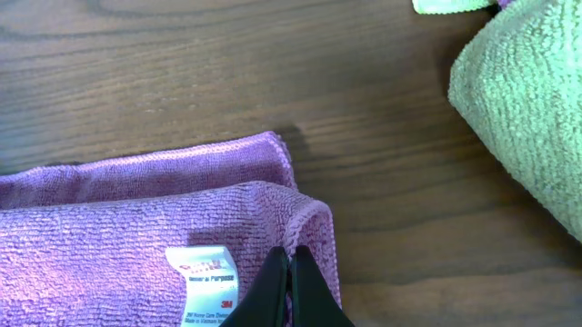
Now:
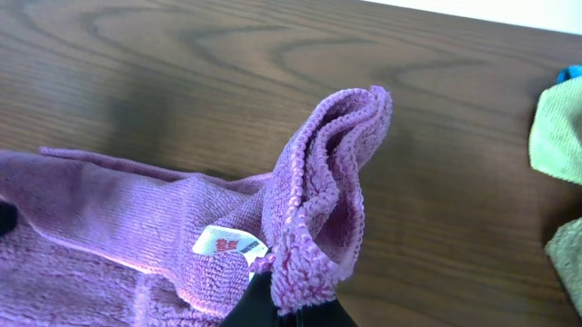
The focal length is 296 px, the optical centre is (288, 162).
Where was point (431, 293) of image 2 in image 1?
[332, 204]
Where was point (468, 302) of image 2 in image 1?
[376, 196]
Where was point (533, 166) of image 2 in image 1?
[418, 13]
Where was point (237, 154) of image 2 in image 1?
[73, 136]
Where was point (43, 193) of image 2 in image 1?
out of view
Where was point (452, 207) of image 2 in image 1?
[335, 96]
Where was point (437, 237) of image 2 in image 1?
[326, 137]
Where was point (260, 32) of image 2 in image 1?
out of view
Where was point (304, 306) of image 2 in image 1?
on the gripper
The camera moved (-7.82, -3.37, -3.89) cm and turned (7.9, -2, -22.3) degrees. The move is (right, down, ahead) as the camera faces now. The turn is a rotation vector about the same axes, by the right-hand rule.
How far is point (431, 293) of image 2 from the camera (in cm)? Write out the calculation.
Same point in image 1: (332, 204)
Lens distortion: small
With the camera's turn undone = (332, 204) rotated by (-7.9, 2, 22.3) degrees = (316, 262)
Disparity in x = 316 − 431 = -115 px
Pixels from centre = 316 − 288 = 28 px
Depth = (focal length × move right − pixels from centre × move ahead) ÷ disparity = (296 × (-7.82) − 28 × (-3.89)) ÷ (-115) = (-2314.72 − (-108.92)) ÷ (-115) = -2205.8 ÷ (-115) = 19.2 cm
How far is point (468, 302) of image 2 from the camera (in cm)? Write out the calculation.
Same point in image 1: (376, 196)
Lens distortion: small
With the camera's turn undone = (376, 196) rotated by (-7.9, 2, 22.3) degrees = (362, 273)
Disparity in x = 362 − 468 = -106 px
Pixels from centre = 362 − 288 = 74 px
Depth = (focal length × move right − pixels from centre × move ahead) ÷ disparity = (296 × (-7.82) − 74 × (-3.89)) ÷ (-106) = (-2314.72 − (-287.86)) ÷ (-106) = -2026.86 ÷ (-106) = 19.1 cm
